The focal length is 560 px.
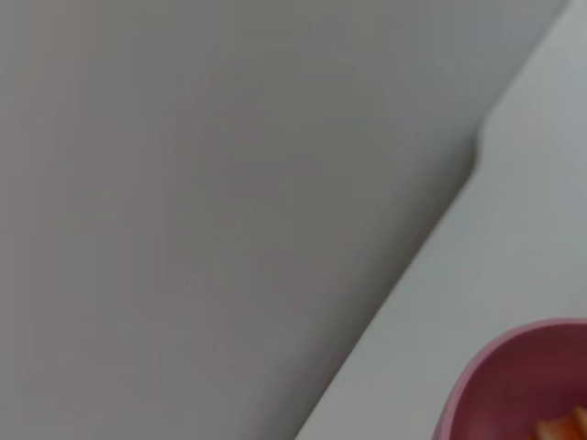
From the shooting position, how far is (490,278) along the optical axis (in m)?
0.42

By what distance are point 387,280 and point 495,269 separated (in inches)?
4.10

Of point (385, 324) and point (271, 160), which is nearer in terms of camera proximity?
point (271, 160)

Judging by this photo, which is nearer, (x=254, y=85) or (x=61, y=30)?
(x=61, y=30)

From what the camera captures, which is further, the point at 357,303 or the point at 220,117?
the point at 357,303

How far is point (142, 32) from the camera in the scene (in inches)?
12.22

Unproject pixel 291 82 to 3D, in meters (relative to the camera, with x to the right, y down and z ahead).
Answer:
(0.003, -0.096, 0.387)

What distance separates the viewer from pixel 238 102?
0.37 meters

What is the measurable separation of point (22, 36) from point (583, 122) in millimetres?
400

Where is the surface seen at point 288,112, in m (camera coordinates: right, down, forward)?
(0.001, -0.078, 0.394)

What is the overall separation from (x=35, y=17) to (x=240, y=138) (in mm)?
142

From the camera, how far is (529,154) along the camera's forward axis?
1.521ft

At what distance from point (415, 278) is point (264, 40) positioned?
230 millimetres

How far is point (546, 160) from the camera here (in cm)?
45.0

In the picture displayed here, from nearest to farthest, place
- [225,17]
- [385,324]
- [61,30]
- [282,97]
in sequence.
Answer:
[61,30]
[225,17]
[282,97]
[385,324]

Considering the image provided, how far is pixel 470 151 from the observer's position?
52.2cm

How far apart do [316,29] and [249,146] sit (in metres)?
0.09

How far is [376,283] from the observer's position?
1.642 ft

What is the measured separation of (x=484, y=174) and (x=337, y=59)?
171 mm

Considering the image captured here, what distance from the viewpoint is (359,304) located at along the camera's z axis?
495 mm

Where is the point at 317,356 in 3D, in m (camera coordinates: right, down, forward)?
(0.026, 0.115, 0.480)

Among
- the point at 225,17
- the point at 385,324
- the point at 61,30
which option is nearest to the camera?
the point at 61,30

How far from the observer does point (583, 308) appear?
369mm
